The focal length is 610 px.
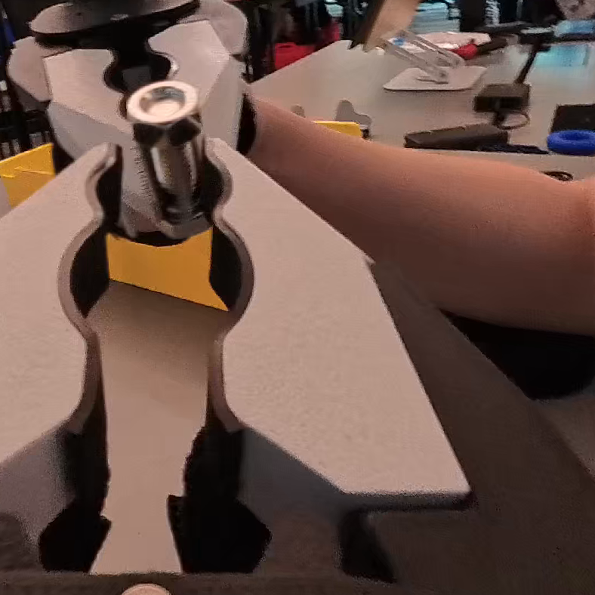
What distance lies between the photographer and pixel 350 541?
71 mm

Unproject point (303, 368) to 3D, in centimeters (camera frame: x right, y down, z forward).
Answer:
(0.0, 0.8, 8.2)

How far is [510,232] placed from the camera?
35.4 centimetres

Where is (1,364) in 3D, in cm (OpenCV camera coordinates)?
(-3.8, 0.9, 7.4)

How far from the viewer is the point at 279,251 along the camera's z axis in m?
0.10

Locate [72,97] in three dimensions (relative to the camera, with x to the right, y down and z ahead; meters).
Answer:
(-0.071, -0.064, 0.177)

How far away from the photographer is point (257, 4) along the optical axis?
4246 millimetres

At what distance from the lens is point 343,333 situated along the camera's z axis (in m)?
0.09

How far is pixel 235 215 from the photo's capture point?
106 millimetres

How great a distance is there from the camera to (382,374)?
83mm

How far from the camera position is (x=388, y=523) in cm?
6.9

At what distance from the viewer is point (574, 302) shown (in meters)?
0.37
